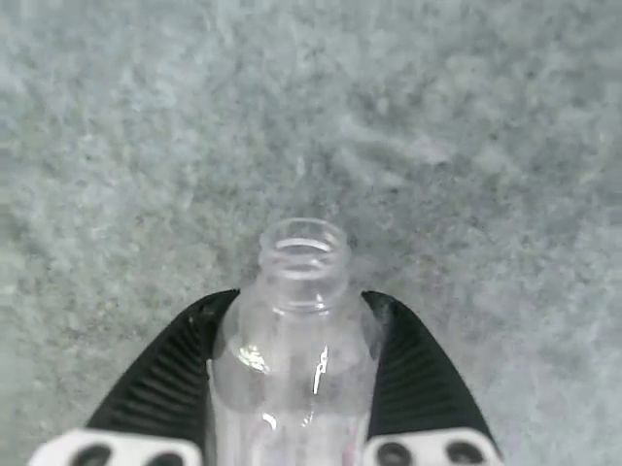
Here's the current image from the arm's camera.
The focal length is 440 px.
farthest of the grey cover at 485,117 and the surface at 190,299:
surface at 190,299
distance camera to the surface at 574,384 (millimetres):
146
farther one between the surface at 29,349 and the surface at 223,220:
surface at 29,349
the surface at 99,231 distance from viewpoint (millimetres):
127
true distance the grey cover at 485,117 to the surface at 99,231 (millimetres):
111
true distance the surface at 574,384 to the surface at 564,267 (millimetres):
46
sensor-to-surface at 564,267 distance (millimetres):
128
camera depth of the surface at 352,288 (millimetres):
130
